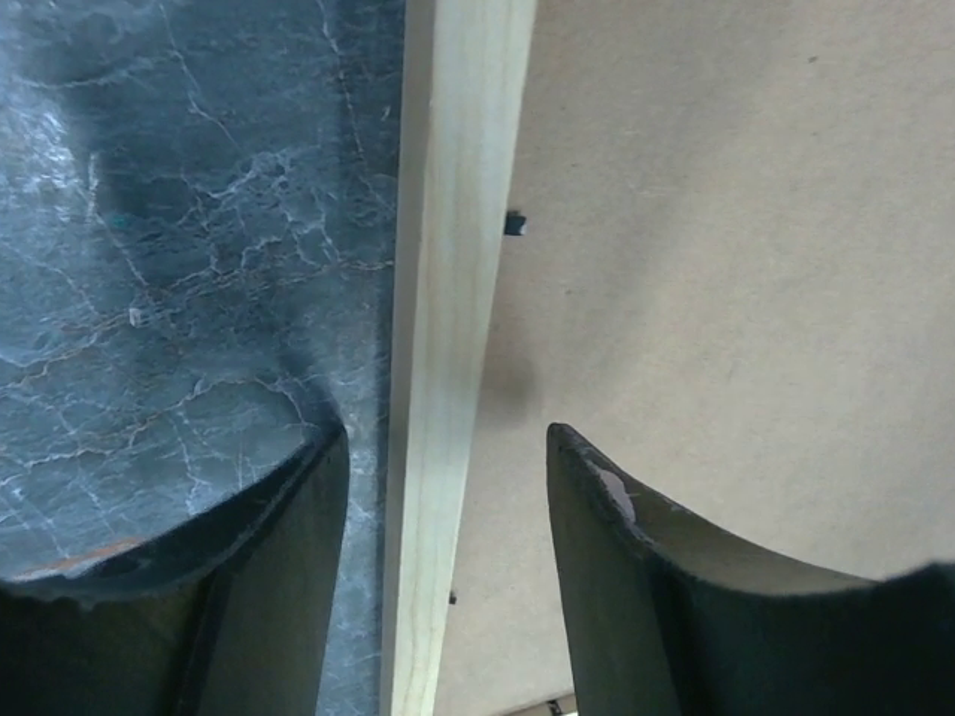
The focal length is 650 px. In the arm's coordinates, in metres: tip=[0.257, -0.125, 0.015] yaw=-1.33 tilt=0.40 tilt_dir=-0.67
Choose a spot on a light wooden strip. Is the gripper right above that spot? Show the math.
Light wooden strip: pixel (467, 36)
Spot straight below the gripper: (445, 440)
Error right in the image ≈ 0.004 m
Error up in the image ≈ 0.086 m
Image right, in the arm's axes = (cos(yaw), sin(yaw)) = (cos(-1.33), sin(-1.33)) = (0.238, -0.971)
Image up, in the arm's axes = (-sin(yaw), cos(yaw)) = (0.971, 0.238)
Move = error right × image right + error up × image up = 0.004 × (0.238, -0.971) + 0.086 × (0.971, 0.238) = (0.084, 0.017) m
Target = tip + move = (0.257, -0.125) + (0.084, 0.017) = (0.341, -0.108) m
Distance to move = √(0.084² + 0.017²) = 0.086 m
Lined up (within 0.02 m)? 0.086 ≥ 0.02, so no
